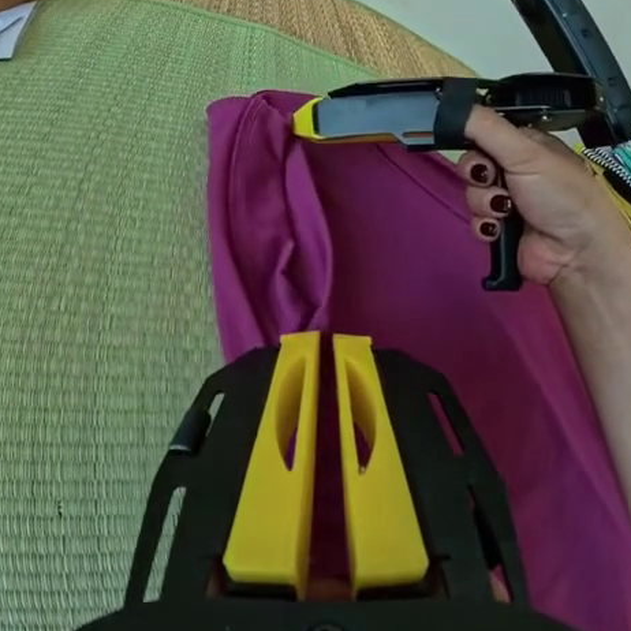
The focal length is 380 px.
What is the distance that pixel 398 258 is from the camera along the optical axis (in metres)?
0.285

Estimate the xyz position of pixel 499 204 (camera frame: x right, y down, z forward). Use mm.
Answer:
(97, -61, 187)

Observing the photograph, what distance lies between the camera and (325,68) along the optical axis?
0.379 m

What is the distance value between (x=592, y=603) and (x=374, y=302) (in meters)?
0.334

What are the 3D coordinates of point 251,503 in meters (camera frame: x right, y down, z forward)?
(-0.013, 0.037, 0.070)

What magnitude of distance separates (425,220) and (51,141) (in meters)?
0.292

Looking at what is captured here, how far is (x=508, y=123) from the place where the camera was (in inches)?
6.44

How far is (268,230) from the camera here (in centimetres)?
22.1

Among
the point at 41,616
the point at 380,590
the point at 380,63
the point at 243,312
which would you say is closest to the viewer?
the point at 380,590

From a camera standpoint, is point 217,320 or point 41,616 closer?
point 41,616

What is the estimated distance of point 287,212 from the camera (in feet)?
0.763

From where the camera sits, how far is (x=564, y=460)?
28.0 centimetres

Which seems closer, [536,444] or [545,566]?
[545,566]

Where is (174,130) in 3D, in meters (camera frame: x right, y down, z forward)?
(-0.099, -0.131, 0.245)

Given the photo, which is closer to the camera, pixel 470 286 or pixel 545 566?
pixel 545 566

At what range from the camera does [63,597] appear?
109 mm

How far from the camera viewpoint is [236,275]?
198 mm

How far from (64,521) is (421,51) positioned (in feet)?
2.500

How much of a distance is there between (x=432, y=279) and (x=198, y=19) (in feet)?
1.160

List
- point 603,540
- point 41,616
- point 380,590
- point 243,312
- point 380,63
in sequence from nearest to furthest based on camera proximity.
point 380,590, point 41,616, point 243,312, point 603,540, point 380,63

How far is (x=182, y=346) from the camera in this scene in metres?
0.185

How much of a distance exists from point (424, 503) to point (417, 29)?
0.811 meters

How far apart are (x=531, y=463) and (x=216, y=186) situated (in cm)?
30.2
